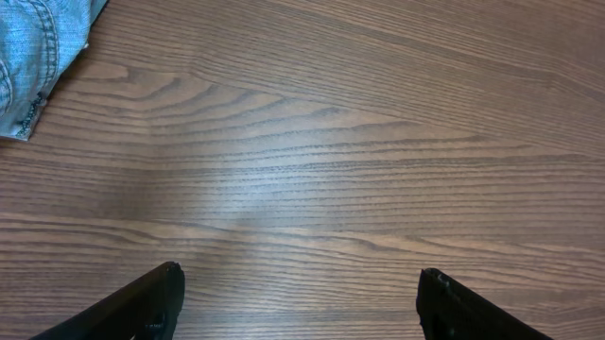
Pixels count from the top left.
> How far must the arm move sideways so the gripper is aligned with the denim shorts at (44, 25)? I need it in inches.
6.2in to the left.
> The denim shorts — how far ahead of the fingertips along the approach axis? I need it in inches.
5.3in.
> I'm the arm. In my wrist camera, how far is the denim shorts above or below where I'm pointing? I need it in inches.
2.8in up.
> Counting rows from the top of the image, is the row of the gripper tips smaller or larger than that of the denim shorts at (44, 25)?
Larger.
